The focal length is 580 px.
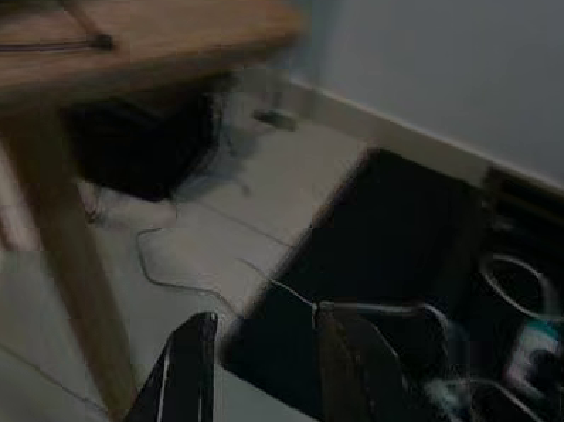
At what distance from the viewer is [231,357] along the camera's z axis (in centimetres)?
104.4

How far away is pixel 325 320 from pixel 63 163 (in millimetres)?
332

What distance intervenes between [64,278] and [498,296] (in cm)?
103.6

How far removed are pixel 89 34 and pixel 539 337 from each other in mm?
1130

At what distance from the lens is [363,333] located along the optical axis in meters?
0.099

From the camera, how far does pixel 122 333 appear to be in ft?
1.727

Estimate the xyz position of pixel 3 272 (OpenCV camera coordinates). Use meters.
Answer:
(-0.550, 0.121, 1.094)

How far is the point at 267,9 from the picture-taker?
1.223 ft

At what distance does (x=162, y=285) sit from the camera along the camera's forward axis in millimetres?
1133

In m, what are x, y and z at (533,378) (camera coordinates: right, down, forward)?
(0.460, 0.311, 1.110)

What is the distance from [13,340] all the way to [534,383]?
95.3cm

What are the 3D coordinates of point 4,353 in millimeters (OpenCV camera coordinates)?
(-487, 250, 967)

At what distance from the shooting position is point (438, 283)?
3.545ft

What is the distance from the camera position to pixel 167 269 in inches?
45.95

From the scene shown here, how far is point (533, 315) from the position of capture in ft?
4.088

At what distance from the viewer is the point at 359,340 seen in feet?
0.309

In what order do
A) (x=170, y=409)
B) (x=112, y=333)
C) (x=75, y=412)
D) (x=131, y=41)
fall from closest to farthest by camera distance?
(x=170, y=409)
(x=131, y=41)
(x=112, y=333)
(x=75, y=412)

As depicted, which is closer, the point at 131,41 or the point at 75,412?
the point at 131,41

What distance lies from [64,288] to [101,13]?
238mm

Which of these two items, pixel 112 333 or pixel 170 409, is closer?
pixel 170 409

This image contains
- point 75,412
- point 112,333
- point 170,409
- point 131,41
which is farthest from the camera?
point 75,412

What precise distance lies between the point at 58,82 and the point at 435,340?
855 mm

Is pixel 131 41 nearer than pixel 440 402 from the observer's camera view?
Yes
